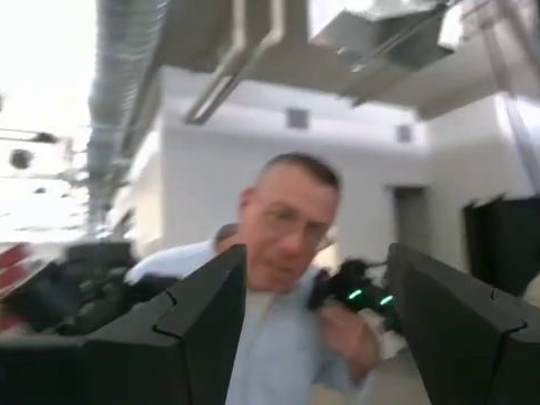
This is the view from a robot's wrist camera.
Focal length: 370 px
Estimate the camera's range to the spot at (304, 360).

0.69 metres from the camera.

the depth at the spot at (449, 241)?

The spot at (449, 241) sits about 4.86 metres away.

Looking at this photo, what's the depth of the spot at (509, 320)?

0.06 metres, roughly.

